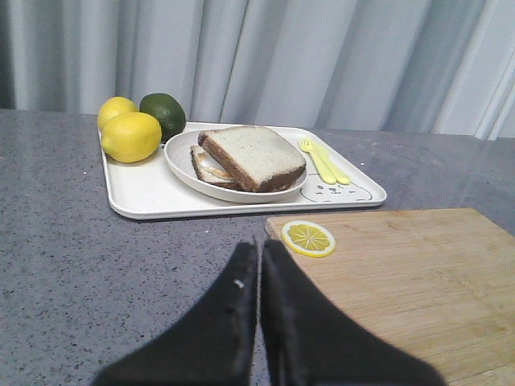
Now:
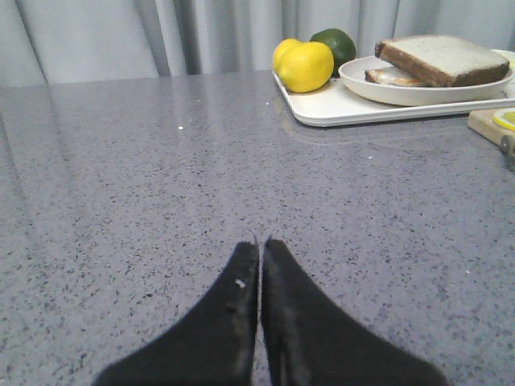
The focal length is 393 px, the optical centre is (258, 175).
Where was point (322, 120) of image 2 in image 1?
[136, 214]
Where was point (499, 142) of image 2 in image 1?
hidden
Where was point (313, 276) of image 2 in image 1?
out of view
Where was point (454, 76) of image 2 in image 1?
[258, 183]
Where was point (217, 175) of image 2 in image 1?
[4, 293]
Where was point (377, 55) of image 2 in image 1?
[200, 144]
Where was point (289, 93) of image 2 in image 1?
[111, 164]
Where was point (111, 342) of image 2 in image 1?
out of view
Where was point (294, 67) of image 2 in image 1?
[117, 140]
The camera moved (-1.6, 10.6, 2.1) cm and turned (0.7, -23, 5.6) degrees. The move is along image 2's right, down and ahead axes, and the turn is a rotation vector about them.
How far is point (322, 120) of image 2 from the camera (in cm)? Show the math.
Same point in image 1: (136, 214)
Lens distortion: small
Without the rotation = (136, 214) rotated by (-0.7, 23, -5.6) degrees = (302, 221)
Disparity in y = 221 − 120 = 101 px
Pixels from centre = 221 − 175 = 46 px
Depth = (focal length × move down − pixels from centre × move ahead) / disparity = (393 × 10.6 − 46 × 2.1) / 101 = (4165.8 − 96.6) / 101 = 4069.2 / 101 = 40.3 cm
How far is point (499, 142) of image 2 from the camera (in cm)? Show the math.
Same point in image 1: hidden, so can't triangulate
Depth ≈ 34.2 cm
